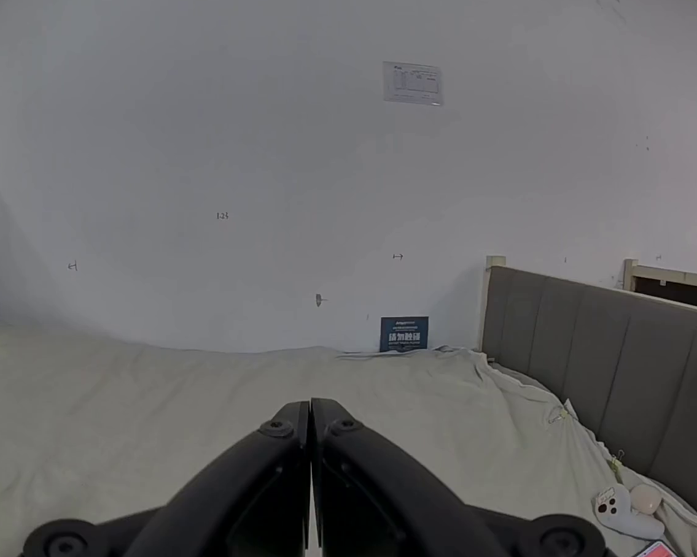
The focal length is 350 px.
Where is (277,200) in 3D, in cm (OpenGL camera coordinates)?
(-24.2, 26.4, -115.2)

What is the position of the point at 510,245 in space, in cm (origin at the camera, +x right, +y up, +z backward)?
(63.2, 12.1, -126.8)

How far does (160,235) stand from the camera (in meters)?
1.119

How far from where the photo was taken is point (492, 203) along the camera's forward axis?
1.240m

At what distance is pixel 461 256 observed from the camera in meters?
1.251

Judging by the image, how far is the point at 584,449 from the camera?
0.516 metres

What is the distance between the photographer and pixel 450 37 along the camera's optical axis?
113.3cm

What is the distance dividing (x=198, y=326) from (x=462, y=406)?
2.997 ft

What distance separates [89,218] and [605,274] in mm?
2200

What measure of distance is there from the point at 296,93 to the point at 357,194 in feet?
1.390

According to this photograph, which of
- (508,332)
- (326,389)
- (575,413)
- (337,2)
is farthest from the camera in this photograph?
(337,2)

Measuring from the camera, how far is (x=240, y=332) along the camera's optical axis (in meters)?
1.194

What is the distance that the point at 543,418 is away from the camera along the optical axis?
2.176 feet

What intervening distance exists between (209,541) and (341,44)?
1386 millimetres

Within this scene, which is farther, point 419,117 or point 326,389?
point 419,117

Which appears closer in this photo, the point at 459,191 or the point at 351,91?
the point at 351,91

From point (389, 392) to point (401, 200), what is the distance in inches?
26.01

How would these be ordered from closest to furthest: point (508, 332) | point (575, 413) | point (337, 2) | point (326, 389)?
1. point (575, 413)
2. point (326, 389)
3. point (508, 332)
4. point (337, 2)

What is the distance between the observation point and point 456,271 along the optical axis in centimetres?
125.6

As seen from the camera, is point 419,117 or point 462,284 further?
point 462,284

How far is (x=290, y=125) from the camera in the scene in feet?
3.678

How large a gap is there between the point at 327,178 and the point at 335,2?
724 mm

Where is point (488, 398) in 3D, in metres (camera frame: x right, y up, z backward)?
(0.346, -0.297, -0.792)
